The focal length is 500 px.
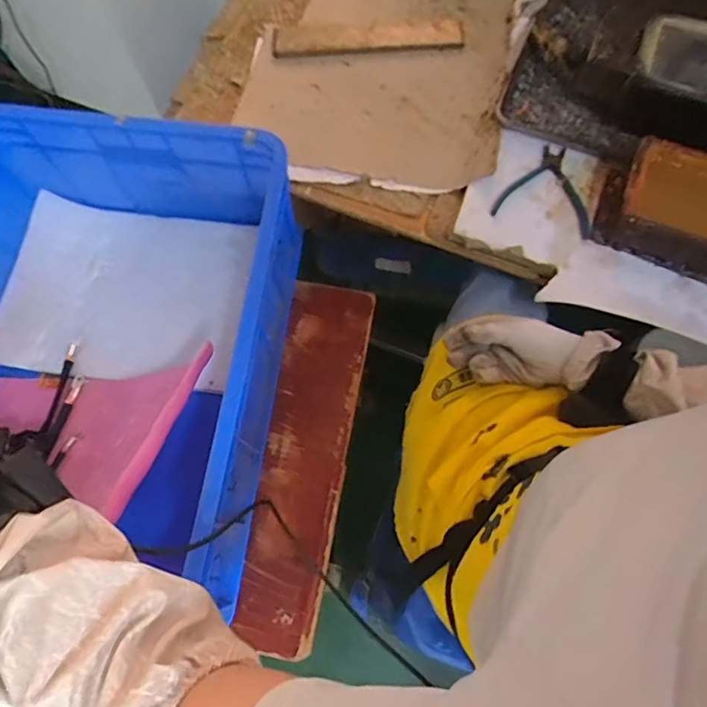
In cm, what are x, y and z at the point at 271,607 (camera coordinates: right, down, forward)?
(-10.3, 32.1, 63.8)

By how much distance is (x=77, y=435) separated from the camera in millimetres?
696

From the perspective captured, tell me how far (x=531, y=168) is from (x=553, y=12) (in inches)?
12.85

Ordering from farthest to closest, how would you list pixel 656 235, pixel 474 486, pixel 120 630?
pixel 656 235, pixel 474 486, pixel 120 630

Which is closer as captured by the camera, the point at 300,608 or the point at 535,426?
the point at 535,426

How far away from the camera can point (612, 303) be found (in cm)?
61.6

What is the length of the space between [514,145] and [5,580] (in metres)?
0.756

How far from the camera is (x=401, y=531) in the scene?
595mm

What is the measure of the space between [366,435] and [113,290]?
71.2 centimetres

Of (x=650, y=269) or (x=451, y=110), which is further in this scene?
(x=451, y=110)

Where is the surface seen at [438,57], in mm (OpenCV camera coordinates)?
(139, -481, 806)

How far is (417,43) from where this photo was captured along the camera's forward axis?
2.712 ft

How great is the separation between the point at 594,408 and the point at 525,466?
116mm

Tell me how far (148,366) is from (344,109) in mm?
506

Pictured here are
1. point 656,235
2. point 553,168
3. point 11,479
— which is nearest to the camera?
point 11,479

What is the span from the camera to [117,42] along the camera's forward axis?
1.337 meters

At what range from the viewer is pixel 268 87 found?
796 millimetres

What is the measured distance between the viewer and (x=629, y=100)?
2.278ft

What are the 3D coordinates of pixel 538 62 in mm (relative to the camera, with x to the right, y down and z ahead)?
(291, -460, 782)

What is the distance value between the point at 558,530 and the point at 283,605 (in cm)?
49.5

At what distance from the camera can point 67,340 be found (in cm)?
73.5

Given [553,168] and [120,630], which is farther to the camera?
[553,168]

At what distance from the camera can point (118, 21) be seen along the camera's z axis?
50.34 inches
